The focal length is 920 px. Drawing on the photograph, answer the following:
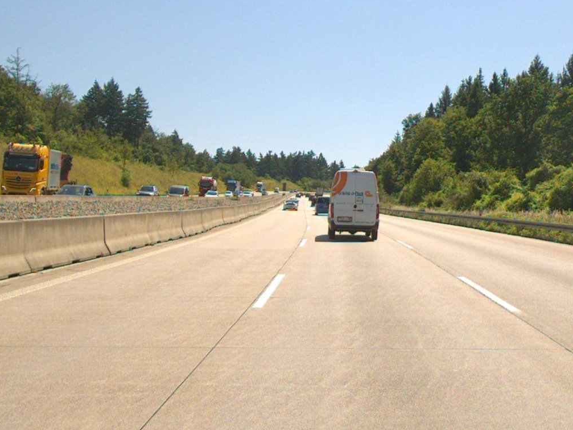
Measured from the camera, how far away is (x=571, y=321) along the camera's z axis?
1189 cm

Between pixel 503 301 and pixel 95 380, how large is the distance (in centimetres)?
796

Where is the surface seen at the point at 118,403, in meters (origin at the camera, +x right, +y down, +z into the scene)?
(-1.26, 1.35, 7.12)

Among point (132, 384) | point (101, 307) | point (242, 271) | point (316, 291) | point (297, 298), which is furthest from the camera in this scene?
point (242, 271)

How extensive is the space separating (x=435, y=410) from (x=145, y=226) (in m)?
24.7

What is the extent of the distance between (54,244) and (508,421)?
16141mm

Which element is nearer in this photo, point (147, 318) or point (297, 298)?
point (147, 318)

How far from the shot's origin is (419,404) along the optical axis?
23.0 feet

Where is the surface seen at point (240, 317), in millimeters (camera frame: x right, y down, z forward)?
(-595, 1276, 12148)

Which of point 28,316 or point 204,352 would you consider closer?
point 204,352

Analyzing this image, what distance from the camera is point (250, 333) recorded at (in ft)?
35.5

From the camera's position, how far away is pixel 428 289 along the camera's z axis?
16.1 m

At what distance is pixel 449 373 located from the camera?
8.27 m

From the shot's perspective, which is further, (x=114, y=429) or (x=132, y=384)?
(x=132, y=384)

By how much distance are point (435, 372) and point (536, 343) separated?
6.81 feet

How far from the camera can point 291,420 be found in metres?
6.53

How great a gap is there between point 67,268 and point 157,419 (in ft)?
49.0

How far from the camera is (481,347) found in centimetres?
966

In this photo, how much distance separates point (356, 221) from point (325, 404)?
2745cm

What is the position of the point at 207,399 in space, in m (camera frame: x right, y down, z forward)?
(-0.60, 1.36, 7.23)

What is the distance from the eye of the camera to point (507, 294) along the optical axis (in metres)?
15.4

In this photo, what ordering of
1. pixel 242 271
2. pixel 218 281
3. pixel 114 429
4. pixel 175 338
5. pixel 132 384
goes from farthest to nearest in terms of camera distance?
pixel 242 271, pixel 218 281, pixel 175 338, pixel 132 384, pixel 114 429

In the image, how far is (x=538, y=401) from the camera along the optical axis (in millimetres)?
7061
